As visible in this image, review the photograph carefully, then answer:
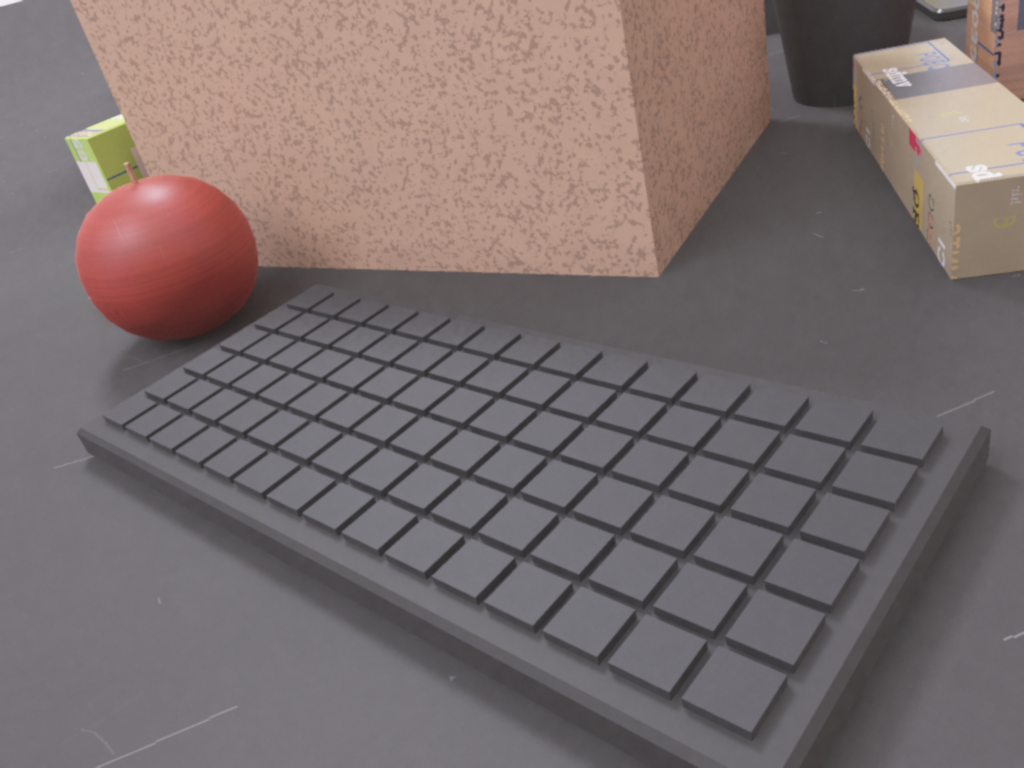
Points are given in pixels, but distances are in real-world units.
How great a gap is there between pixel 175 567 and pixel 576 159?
223 mm

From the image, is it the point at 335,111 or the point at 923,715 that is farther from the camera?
the point at 335,111

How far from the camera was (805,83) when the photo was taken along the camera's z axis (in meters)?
0.525

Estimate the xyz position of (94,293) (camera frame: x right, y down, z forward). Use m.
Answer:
(-0.192, -0.042, 0.406)

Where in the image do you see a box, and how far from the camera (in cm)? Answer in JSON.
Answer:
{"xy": [947, 151], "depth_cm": 33.8}

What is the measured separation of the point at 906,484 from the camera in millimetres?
225

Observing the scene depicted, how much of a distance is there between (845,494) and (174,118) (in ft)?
1.303

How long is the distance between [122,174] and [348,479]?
31.5 centimetres

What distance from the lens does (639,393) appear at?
0.944ft

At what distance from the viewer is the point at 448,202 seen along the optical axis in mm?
418

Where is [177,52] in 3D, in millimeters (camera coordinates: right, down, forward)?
(-167, -166, 443)

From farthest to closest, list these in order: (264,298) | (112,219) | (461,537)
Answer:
(264,298)
(112,219)
(461,537)

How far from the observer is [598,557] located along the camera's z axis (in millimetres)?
229

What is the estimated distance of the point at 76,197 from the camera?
736mm

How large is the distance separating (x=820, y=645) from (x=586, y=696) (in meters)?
0.052

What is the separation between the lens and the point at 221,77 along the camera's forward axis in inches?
17.30

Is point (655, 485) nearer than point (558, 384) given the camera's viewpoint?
Yes

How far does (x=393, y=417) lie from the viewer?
0.305 meters
